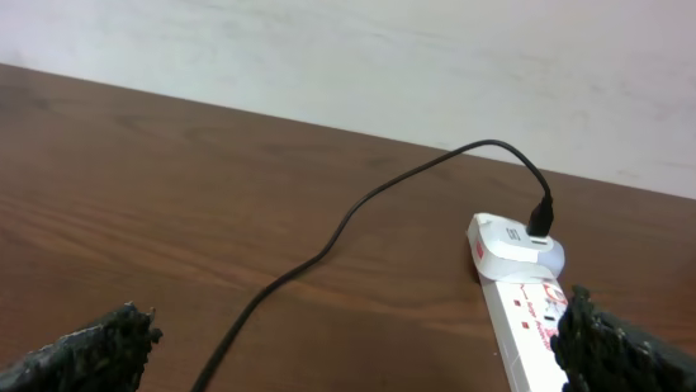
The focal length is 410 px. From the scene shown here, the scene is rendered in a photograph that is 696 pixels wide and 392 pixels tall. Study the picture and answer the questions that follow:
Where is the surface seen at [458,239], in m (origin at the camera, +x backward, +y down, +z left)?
(-0.410, 0.043, -0.109)

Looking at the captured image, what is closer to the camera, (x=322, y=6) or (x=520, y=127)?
(x=322, y=6)

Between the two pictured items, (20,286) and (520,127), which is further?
(520,127)

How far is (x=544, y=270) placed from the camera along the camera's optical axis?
13.17 inches

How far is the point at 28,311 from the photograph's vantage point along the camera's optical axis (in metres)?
0.27

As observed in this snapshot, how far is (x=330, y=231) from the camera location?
1.293 ft

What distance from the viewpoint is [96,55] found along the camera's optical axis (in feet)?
1.93

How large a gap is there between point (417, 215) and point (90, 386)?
0.38 metres

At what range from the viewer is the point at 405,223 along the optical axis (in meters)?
0.42

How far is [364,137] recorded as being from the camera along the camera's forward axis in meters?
0.59

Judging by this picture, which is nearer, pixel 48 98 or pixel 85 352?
pixel 85 352

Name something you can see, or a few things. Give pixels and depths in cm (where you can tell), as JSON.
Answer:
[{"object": "pale wall", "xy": [387, 43], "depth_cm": 54.9}, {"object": "cable", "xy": [323, 253]}, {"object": "socket", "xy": [526, 346], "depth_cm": 28.4}]

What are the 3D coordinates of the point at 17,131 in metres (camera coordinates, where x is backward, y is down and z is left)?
(-0.470, -0.075, 0.386)

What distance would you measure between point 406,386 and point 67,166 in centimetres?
40.1

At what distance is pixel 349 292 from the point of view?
1.079 feet

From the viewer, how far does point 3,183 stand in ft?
1.27

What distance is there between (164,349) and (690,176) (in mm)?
724

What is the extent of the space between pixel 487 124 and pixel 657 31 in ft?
0.75
